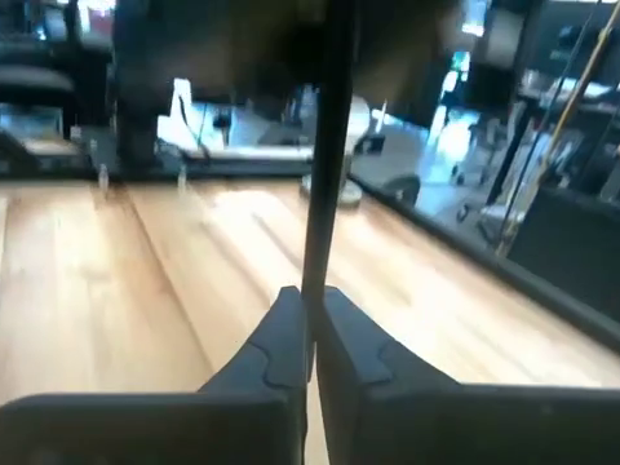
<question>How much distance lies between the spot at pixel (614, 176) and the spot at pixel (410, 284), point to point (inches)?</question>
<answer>The distance is about 106.4 in.</answer>
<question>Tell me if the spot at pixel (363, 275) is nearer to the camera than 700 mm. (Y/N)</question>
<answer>Y</answer>
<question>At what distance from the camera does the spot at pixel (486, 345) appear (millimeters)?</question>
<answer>407 mm from the camera.</answer>
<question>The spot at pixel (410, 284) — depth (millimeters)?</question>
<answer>Its depth is about 481 mm.</answer>
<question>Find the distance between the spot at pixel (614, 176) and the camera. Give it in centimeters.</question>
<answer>That's 260.0 cm.</answer>
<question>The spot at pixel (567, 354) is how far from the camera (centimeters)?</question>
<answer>Looks like 42.5 cm.</answer>
